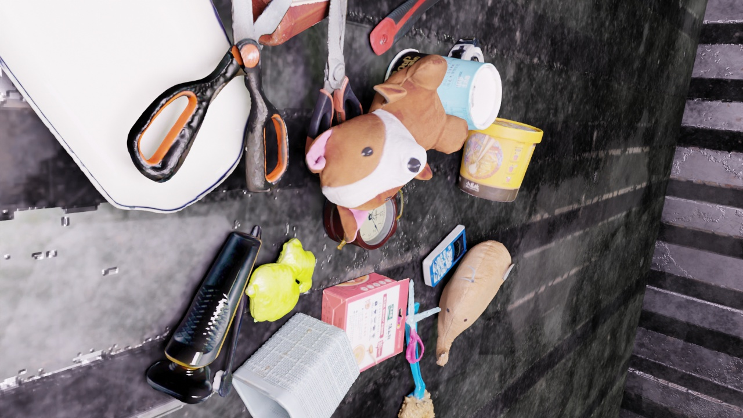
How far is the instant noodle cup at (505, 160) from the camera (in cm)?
83.1
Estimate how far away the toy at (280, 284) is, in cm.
57.8
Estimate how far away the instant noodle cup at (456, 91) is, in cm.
67.3
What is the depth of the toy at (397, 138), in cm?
57.1
